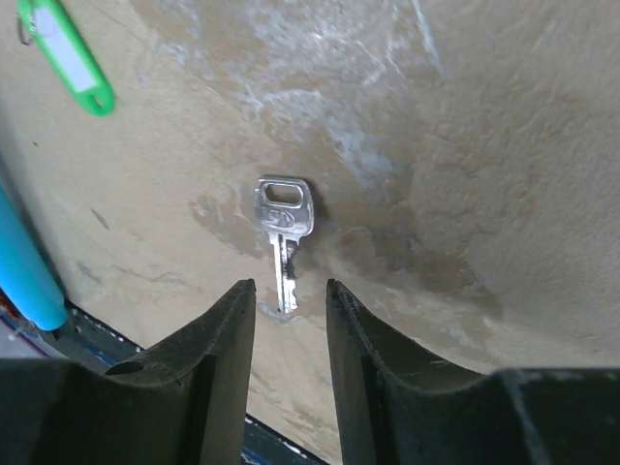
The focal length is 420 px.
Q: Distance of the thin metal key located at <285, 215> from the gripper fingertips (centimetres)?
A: 3.4 cm.
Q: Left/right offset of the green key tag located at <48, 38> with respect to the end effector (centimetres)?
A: Left 8.8 cm.
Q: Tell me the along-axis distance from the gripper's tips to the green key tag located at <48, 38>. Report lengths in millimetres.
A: 78 mm.
